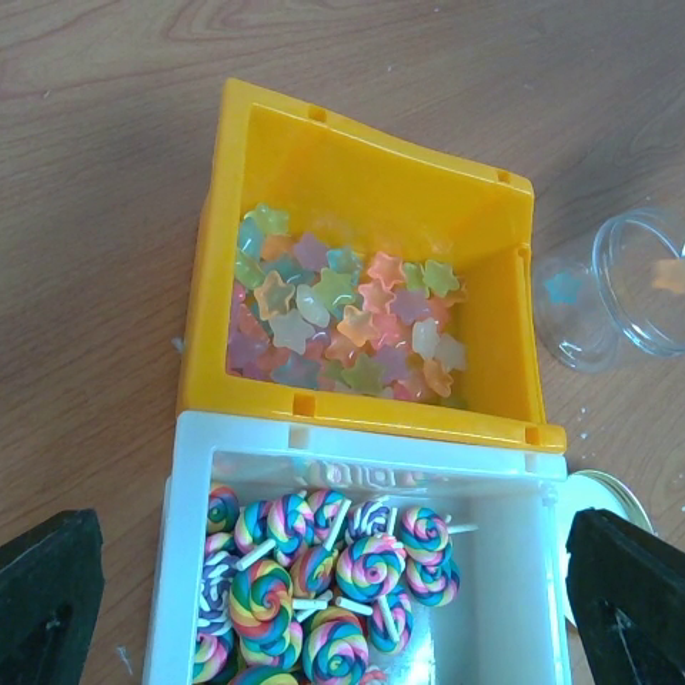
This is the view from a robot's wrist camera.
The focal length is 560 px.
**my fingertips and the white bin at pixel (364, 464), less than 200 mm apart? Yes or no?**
yes

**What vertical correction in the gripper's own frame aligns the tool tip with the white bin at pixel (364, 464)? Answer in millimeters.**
It's 34 mm down in the gripper's frame.

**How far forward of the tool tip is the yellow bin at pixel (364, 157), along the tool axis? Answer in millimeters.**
About 161 mm along the axis.

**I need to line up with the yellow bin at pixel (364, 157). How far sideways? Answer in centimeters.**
Just about 1.1 cm right.

